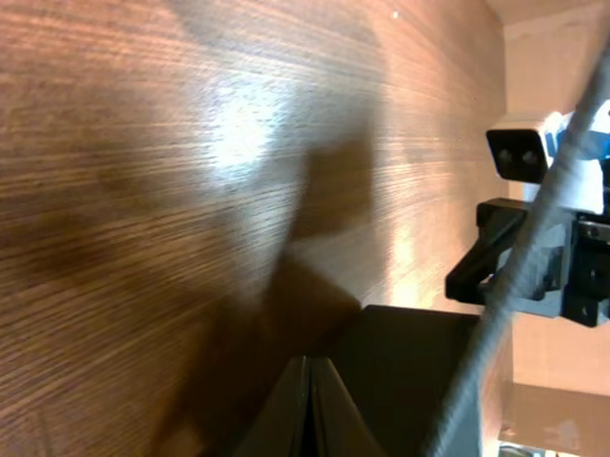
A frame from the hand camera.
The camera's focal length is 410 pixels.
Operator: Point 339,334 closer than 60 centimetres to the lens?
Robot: Yes
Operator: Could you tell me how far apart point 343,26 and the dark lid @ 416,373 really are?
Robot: Around 22.9 centimetres
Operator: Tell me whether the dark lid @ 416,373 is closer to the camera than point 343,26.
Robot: Yes
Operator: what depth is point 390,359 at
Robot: Around 22.4 centimetres
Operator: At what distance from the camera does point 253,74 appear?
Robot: Around 20.7 centimetres
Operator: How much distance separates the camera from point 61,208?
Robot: Around 13.2 centimetres
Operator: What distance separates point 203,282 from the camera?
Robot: Around 18.0 centimetres
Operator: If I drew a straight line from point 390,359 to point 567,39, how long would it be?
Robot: Around 82.6 centimetres
